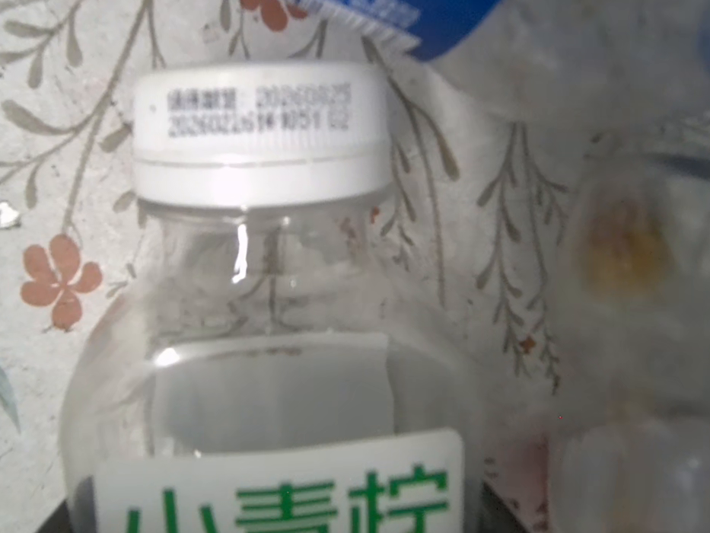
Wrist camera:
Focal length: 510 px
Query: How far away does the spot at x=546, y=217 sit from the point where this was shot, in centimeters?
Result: 12.0 cm.
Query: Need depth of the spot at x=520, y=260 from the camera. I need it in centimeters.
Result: 12.2 cm.
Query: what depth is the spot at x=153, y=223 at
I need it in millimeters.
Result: 104 mm.
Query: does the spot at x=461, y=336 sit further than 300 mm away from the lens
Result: No.
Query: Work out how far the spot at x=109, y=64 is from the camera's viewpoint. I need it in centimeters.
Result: 9.4 cm.
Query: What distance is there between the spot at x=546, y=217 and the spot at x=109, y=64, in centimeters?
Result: 9.8 cm.
